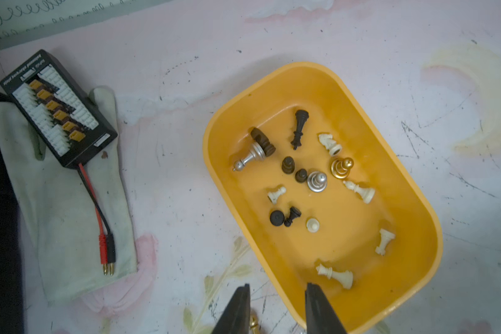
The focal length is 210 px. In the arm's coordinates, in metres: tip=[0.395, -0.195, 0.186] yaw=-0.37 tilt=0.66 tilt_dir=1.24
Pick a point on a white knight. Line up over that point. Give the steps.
White knight: pixel (329, 145)
Going straight down, the gripper lands at: (283, 251)
Gap right in the picture ≈ 0.061 m
Gap up in the picture ≈ 0.122 m
Picture right, in the arm's axes = (cos(yaw), sin(yaw)) = (cos(-0.37), sin(-0.37)) = (0.932, -0.362)
Picture up, in the arm's axes = (-sin(yaw), cos(yaw)) = (0.362, 0.932)
Move = gap right × picture right + gap up × picture up = 0.061 × (0.932, -0.362) + 0.122 × (0.362, 0.932) = (0.101, 0.092) m
Goal = tip + move = (0.395, -0.195) + (0.101, 0.092) = (0.496, -0.103) m
Distance to move = √(0.101² + 0.092²) = 0.137 m
Lined up before the move (within 0.02 m)? 0.137 ≥ 0.02, so no
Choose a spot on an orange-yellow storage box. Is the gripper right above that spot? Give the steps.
Orange-yellow storage box: pixel (345, 243)
Going straight down, the gripper lands at: (283, 251)
Gap right in the picture ≈ 0.078 m
Gap up in the picture ≈ 0.008 m
Picture right, in the arm's axes = (cos(yaw), sin(yaw)) = (cos(-0.37), sin(-0.37)) = (0.932, -0.362)
Picture up, in the arm's axes = (-sin(yaw), cos(yaw)) = (0.362, 0.932)
Move = gap right × picture right + gap up × picture up = 0.078 × (0.932, -0.362) + 0.008 × (0.362, 0.932) = (0.076, -0.021) m
Goal = tip + move = (0.395, -0.195) + (0.076, -0.021) = (0.471, -0.216) m
Distance to move = √(0.076² + (-0.021)²) = 0.079 m
Lined up (within 0.02 m)? 0.079 ≥ 0.02, so no
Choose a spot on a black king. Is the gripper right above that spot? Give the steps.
Black king: pixel (300, 128)
Going straight down, the gripper lands at: (283, 251)
Gap right in the picture ≈ 0.024 m
Gap up in the picture ≈ 0.141 m
Picture right, in the arm's axes = (cos(yaw), sin(yaw)) = (cos(-0.37), sin(-0.37)) = (0.932, -0.362)
Picture up, in the arm's axes = (-sin(yaw), cos(yaw)) = (0.362, 0.932)
Move = gap right × picture right + gap up × picture up = 0.024 × (0.932, -0.362) + 0.141 × (0.362, 0.932) = (0.073, 0.123) m
Goal = tip + move = (0.395, -0.195) + (0.073, 0.123) = (0.468, -0.072) m
Distance to move = √(0.073² + 0.123²) = 0.143 m
Lined up (within 0.02 m)? 0.143 ≥ 0.02, so no
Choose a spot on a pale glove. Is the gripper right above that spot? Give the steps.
Pale glove: pixel (65, 208)
Going straight down, the gripper lands at: (283, 251)
Gap right in the picture ≈ -0.265 m
Gap up in the picture ≈ 0.051 m
Picture right, in the arm's axes = (cos(yaw), sin(yaw)) = (cos(-0.37), sin(-0.37)) = (0.932, -0.362)
Picture up, in the arm's axes = (-sin(yaw), cos(yaw)) = (0.362, 0.932)
Move = gap right × picture right + gap up × picture up = -0.265 × (0.932, -0.362) + 0.051 × (0.362, 0.932) = (-0.229, 0.143) m
Goal = tip + move = (0.395, -0.195) + (-0.229, 0.143) = (0.166, -0.052) m
Distance to move = √((-0.229)² + 0.143²) = 0.270 m
Lined up (within 0.02 m)? 0.270 ≥ 0.02, so no
